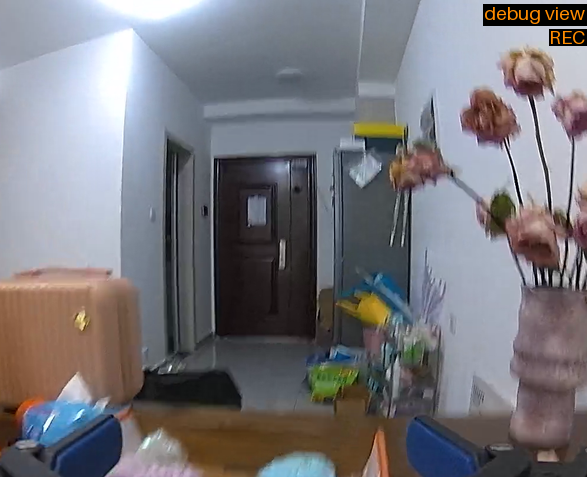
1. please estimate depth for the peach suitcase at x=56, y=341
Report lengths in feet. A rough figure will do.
2
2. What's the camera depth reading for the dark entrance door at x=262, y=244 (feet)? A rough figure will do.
16
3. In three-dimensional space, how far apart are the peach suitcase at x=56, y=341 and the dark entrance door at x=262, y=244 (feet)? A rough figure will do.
14
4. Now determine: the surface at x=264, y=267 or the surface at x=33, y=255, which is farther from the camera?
surface at x=264, y=267
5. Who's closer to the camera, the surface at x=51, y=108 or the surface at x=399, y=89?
surface at x=51, y=108
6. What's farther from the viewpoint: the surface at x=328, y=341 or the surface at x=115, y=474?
surface at x=328, y=341
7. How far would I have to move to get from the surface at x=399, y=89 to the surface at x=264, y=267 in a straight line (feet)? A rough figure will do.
8
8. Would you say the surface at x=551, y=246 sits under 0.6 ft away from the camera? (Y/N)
N.
